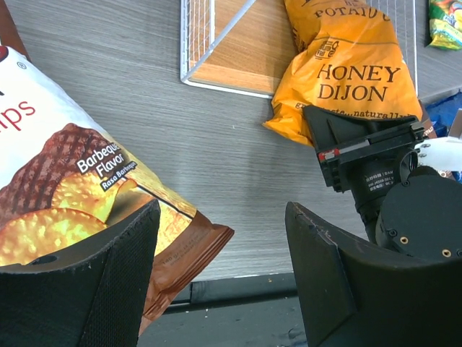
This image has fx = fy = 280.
How far forward, along the gripper's axis, is the orange bag at (350, 71) from the tips of the jaws? Measure in millimeters.
201
how much do we shift the wrist sideways to center the fingers on the orange bag at (350, 71)
Measure in millimeters. Use signs: + is right.
135
